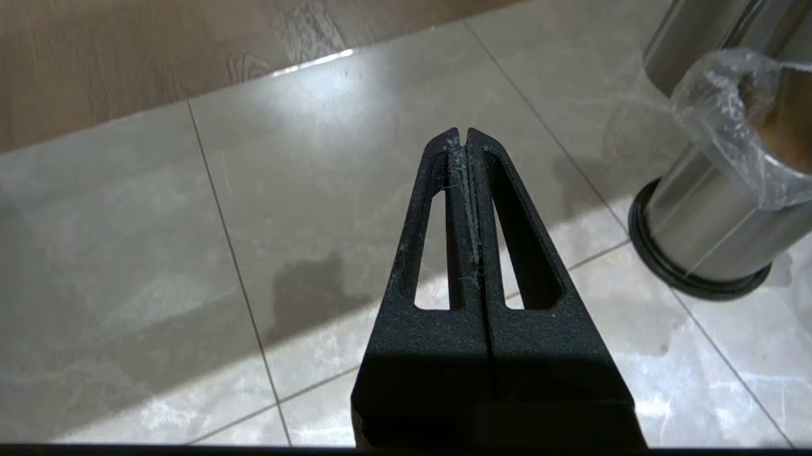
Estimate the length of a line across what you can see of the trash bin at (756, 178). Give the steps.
Real size ≈ 25.1 cm
Edge pixels: (684, 78), (799, 237)
Size in the image = √((799 − 684)² + (237 − 78)²) = 196 px
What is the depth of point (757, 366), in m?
0.776
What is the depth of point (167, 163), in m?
0.951
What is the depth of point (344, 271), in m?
0.842
